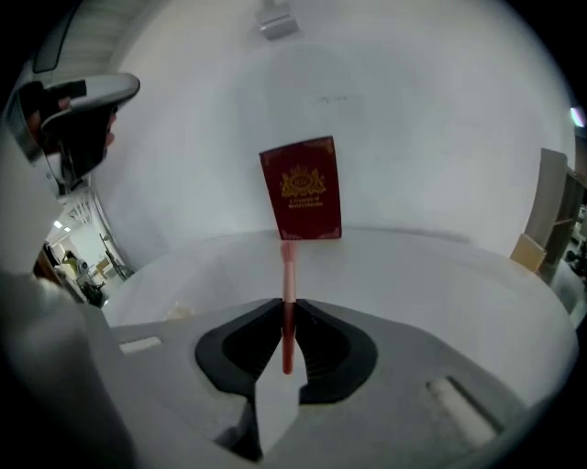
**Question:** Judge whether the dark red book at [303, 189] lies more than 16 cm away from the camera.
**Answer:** Yes

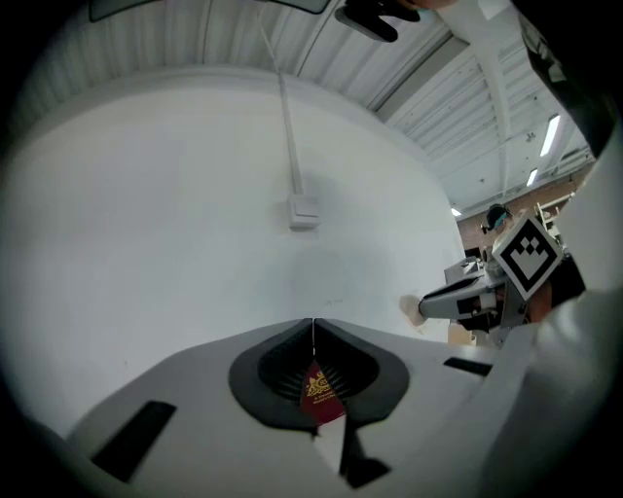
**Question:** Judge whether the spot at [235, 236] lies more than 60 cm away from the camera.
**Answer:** No

